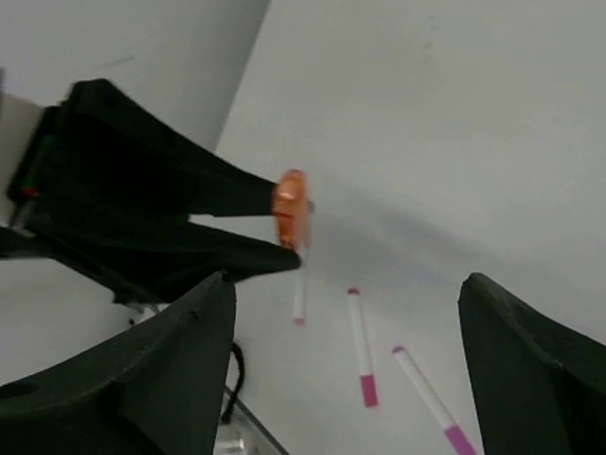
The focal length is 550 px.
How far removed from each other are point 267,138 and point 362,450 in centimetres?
42.6

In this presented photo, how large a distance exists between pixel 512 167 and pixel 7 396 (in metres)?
0.476

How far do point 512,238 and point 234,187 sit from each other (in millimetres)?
288

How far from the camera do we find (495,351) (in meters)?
0.110

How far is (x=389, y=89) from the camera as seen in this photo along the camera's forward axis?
62.1 cm

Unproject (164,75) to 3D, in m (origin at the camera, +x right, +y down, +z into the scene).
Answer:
(-0.217, -0.242, 0.888)

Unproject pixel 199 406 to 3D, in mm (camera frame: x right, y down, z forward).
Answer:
(-21, 36, 117)

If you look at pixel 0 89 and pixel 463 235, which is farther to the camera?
pixel 463 235

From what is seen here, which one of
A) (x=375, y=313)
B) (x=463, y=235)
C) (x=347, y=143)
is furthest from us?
(x=347, y=143)

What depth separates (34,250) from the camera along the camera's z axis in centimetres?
28.9

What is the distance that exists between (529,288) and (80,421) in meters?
0.444

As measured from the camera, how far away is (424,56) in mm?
591

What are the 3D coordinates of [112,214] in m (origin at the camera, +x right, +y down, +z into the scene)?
(-0.084, -0.006, 0.255)

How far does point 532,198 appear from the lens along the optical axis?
466 millimetres

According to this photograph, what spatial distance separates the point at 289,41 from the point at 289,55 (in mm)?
23

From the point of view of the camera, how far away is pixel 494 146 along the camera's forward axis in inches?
19.82

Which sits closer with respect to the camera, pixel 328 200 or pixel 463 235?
pixel 463 235

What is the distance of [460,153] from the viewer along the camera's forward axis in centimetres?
53.2

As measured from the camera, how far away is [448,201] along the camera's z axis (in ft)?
1.745

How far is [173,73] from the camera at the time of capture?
896mm

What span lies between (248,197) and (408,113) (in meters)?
0.347

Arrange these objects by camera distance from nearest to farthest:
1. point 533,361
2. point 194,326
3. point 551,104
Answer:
point 533,361 < point 194,326 < point 551,104

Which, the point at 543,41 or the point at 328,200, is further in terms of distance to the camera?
the point at 328,200
